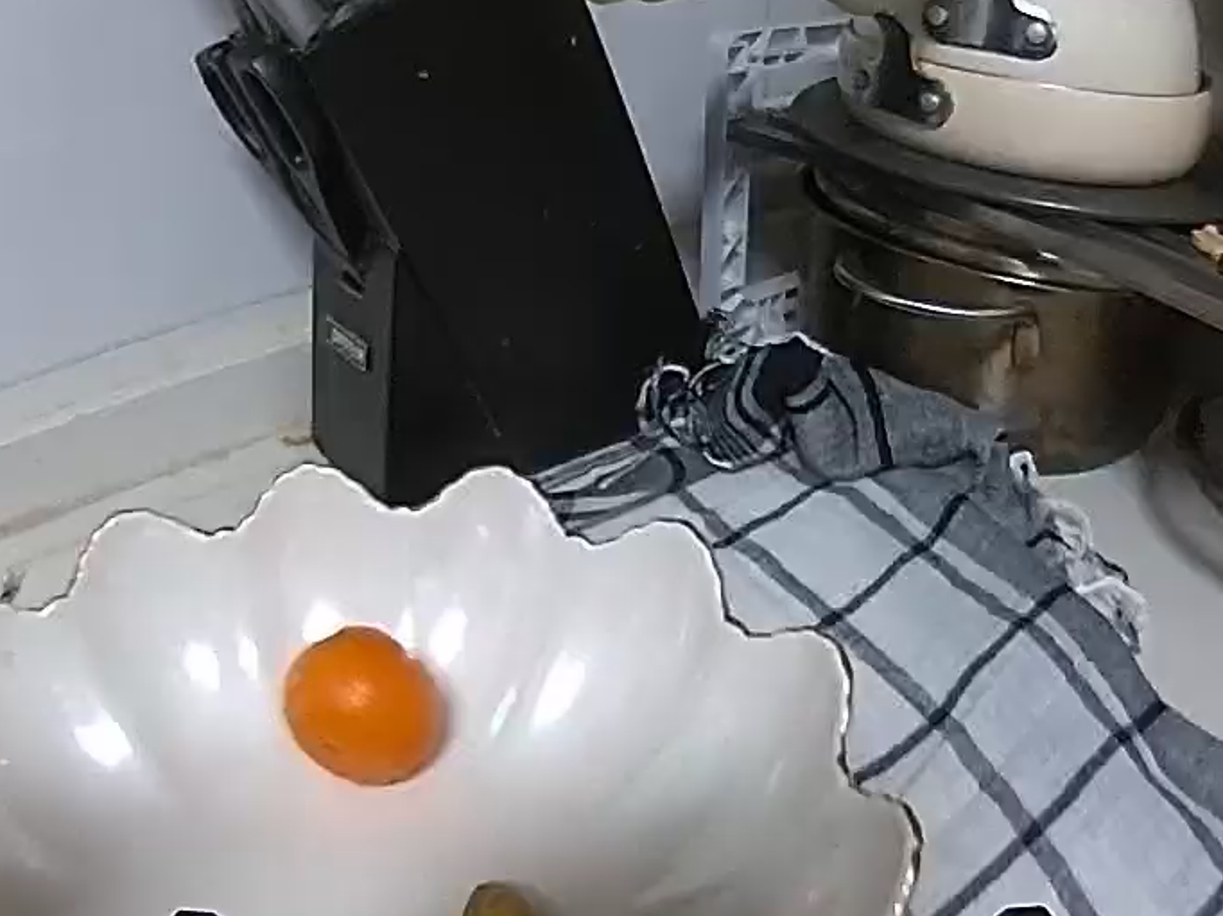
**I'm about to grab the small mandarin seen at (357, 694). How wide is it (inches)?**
~2.0 in

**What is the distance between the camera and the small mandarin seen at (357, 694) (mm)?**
~317 mm

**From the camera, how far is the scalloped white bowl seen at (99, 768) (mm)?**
~322 mm

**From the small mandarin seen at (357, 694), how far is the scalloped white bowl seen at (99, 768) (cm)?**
~9.1 cm

